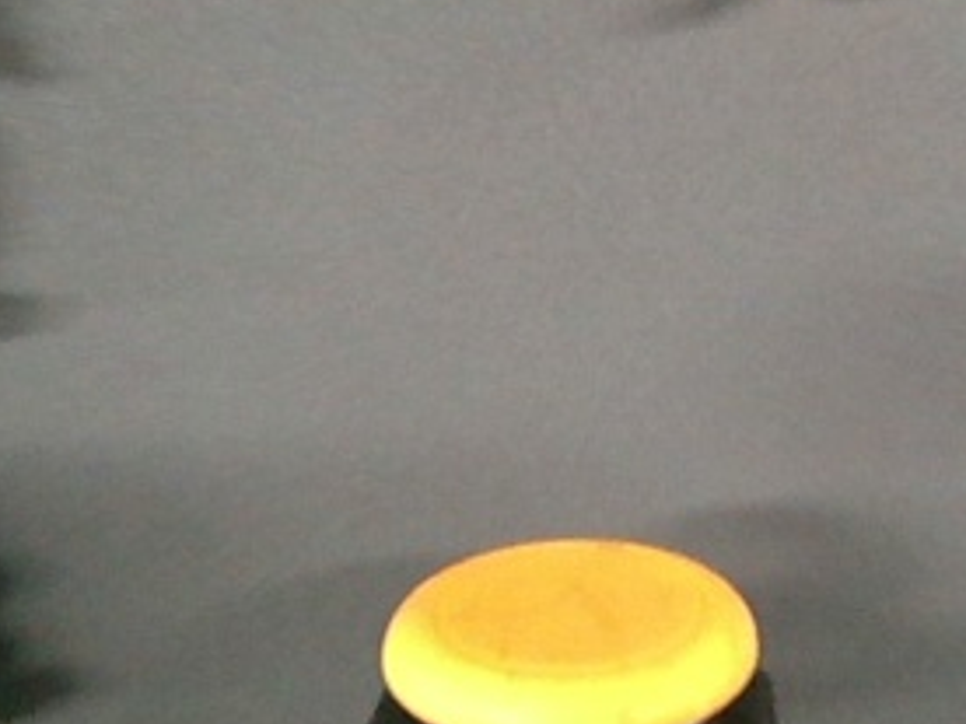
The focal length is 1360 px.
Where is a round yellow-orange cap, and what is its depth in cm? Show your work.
Position in the image: (565, 655)
Edges: (383, 652), (761, 652)
Apparent span = 761 - 383 = 378 px
Physical span ~ 4.0 cm
Depth = focal length * physical span / apparent span = 1360 * 4.0 / 378 = 14.4 cm
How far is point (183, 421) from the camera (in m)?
0.20
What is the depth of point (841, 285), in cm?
19.5
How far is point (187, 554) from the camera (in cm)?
20.4
